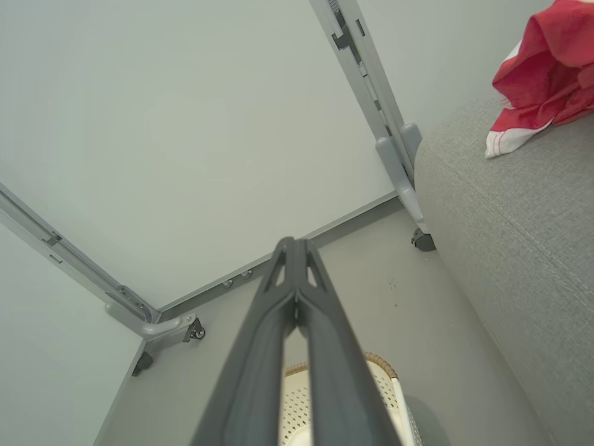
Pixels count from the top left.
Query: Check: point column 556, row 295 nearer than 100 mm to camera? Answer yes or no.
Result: No
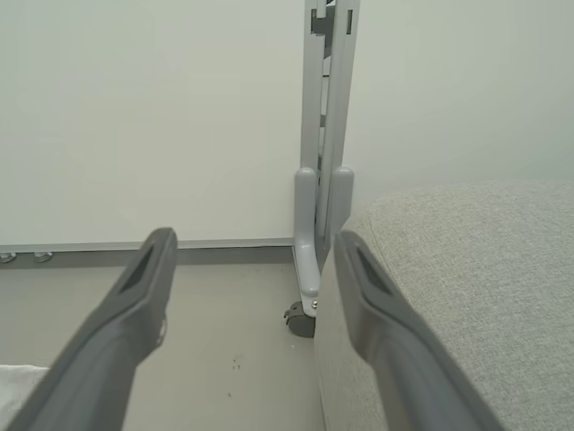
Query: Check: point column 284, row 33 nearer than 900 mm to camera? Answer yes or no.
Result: Yes
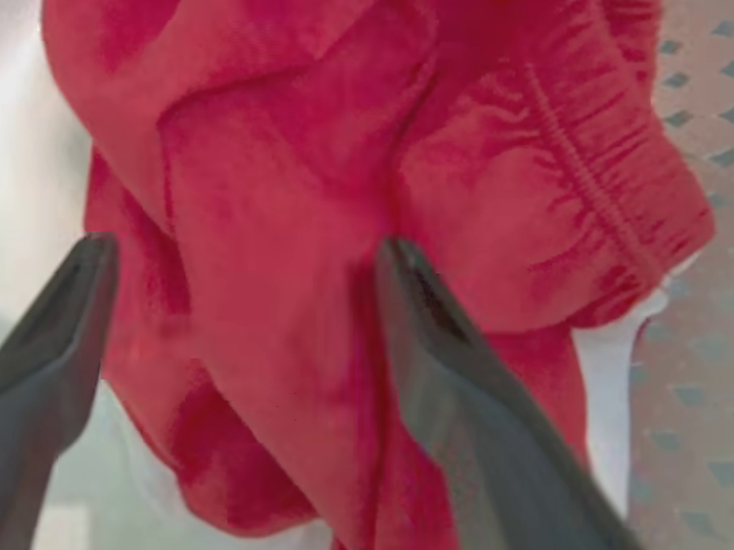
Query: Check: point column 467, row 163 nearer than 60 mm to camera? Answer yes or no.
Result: No
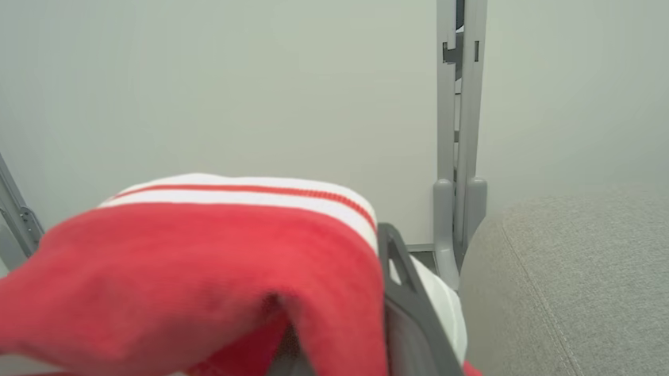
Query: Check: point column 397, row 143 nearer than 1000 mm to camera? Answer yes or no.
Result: Yes
